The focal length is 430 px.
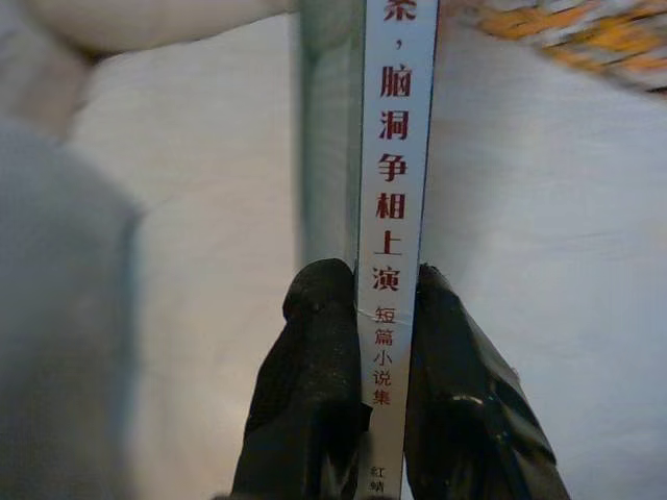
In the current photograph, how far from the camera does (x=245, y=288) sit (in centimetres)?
39.9

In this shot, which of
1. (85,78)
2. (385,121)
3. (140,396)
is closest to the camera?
(385,121)

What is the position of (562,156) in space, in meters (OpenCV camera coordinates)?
(0.255, -0.111, 0.480)

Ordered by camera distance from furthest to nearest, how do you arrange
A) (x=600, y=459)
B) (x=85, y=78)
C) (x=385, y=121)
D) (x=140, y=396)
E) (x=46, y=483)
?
(x=85, y=78) > (x=140, y=396) > (x=600, y=459) > (x=46, y=483) > (x=385, y=121)

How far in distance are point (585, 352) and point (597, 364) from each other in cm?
1.1

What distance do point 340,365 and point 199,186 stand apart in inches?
20.25

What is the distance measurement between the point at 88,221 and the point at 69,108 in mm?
588

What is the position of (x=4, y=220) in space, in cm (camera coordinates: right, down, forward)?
(-21.7, -2.3, 27.5)

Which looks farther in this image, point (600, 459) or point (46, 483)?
point (600, 459)

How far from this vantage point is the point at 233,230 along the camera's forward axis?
46.3cm

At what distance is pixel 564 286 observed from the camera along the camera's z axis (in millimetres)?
350

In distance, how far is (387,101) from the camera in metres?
0.063

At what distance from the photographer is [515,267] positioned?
371 mm

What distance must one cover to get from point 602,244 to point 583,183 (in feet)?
0.301

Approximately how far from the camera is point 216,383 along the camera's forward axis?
333 millimetres

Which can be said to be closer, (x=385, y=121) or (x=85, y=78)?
(x=385, y=121)

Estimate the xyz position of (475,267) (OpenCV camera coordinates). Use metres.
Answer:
(0.122, 0.011, 0.376)

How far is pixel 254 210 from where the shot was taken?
0.482 m

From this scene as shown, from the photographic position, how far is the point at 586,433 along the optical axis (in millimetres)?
283

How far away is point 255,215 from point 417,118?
16.81 inches

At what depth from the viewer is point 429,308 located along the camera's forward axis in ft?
0.236

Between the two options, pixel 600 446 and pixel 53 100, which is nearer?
pixel 600 446

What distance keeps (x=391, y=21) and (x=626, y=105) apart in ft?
2.027
